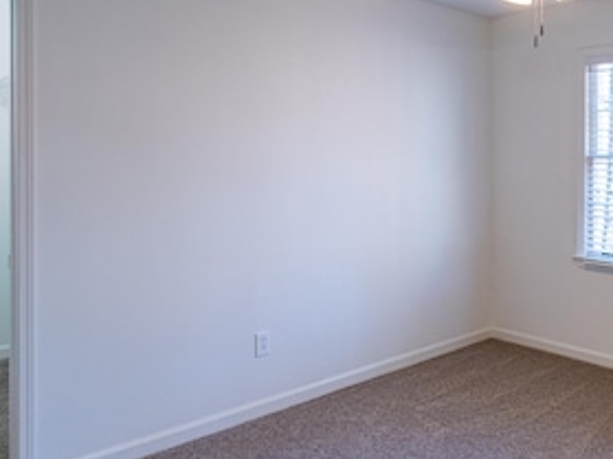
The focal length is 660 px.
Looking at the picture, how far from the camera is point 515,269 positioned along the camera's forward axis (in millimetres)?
4844

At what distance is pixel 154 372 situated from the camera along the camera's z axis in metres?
3.44

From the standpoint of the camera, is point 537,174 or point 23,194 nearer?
point 23,194

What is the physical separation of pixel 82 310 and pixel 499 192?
3.09 metres

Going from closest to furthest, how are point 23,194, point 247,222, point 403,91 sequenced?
1. point 23,194
2. point 247,222
3. point 403,91

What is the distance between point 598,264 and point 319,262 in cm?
190

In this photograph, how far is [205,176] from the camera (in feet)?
11.7

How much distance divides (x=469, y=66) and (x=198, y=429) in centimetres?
309

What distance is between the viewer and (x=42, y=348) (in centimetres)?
310

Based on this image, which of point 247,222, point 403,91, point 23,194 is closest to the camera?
point 23,194

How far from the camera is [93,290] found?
323 cm

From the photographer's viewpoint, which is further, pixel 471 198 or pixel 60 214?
pixel 471 198

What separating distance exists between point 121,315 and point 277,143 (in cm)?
123

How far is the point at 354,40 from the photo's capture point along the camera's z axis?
4121 mm

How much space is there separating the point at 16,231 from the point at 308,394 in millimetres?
1832

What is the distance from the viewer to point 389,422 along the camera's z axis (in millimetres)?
3585

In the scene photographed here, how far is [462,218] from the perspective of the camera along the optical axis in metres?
4.85

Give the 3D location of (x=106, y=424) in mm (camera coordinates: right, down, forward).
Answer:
(-900, 913, 3301)

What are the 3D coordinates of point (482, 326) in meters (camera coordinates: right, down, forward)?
(1.38, 0.76, 5.03)

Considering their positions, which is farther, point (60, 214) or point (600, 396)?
point (600, 396)

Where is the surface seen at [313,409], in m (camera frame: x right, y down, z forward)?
(0.06, 1.04, 3.86)

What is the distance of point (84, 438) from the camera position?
324 cm

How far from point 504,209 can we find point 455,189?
1.47 ft
